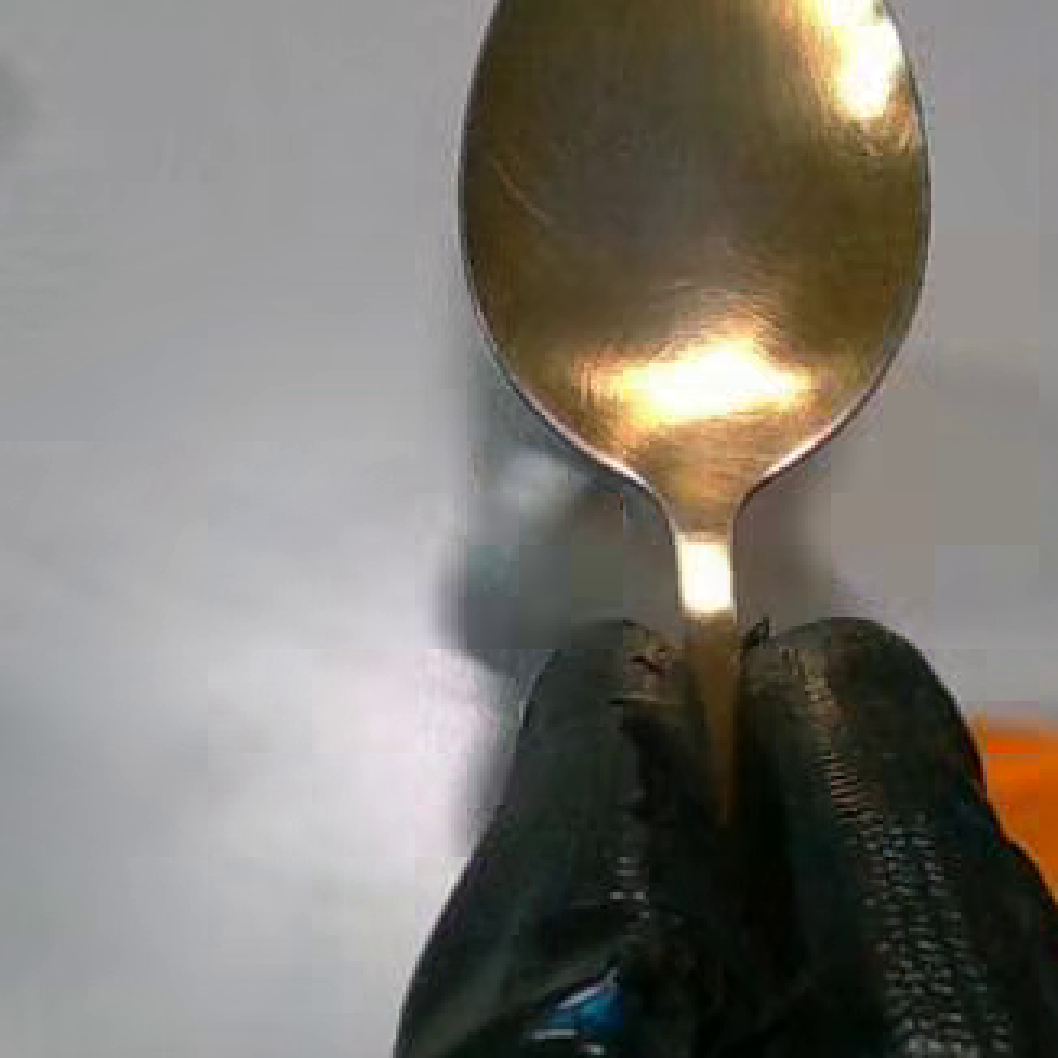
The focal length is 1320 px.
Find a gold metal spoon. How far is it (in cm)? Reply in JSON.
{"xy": [699, 180], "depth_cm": 12.3}
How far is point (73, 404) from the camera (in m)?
0.311
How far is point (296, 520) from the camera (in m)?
0.296
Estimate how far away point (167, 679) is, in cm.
27.1
